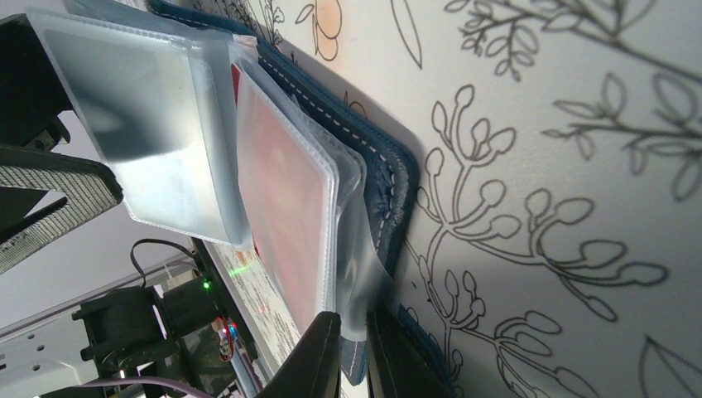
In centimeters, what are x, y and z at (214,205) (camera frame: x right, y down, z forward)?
(-5.5, 0.1, 14.0)

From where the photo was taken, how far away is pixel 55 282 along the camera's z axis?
2.138ft

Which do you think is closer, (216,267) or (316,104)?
(316,104)

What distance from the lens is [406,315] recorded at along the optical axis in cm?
8.6

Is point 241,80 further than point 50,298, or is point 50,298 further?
point 50,298

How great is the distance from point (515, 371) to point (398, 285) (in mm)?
30

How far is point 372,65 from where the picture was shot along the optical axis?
0.204 feet

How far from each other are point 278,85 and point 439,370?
77 mm

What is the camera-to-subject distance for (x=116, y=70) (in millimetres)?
111

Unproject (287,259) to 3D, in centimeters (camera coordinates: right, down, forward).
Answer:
(-2.0, 1.8, 11.1)

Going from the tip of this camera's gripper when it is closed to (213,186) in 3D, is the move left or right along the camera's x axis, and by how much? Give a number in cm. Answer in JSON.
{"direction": "left", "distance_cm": 5.4}

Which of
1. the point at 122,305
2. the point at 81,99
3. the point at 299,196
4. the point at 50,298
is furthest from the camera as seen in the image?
the point at 50,298

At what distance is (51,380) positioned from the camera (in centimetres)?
35.1

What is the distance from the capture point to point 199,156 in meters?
0.12

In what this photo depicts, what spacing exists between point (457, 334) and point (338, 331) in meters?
0.03

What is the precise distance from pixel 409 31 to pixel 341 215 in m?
0.04

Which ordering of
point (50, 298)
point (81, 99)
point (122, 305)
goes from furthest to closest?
point (50, 298)
point (122, 305)
point (81, 99)

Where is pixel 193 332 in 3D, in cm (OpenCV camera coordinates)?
(-19.9, 16.2, 44.1)

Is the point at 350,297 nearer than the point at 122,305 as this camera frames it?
Yes

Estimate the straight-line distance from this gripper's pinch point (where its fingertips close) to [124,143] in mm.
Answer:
109

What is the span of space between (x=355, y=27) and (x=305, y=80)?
23 millimetres

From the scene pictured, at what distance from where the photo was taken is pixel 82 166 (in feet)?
0.38

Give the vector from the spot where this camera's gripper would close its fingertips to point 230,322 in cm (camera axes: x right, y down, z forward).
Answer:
(-15.9, 12.0, 35.9)

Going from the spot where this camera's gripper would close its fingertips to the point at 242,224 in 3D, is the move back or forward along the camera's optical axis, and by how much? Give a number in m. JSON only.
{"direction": "forward", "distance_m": 0.056}

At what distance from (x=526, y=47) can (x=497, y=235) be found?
2.6 centimetres

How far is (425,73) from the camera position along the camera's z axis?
2.09 inches

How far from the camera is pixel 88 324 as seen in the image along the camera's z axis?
1.242 ft
